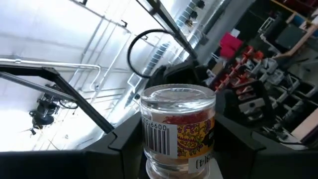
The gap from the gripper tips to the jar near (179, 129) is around 3.2 cm.
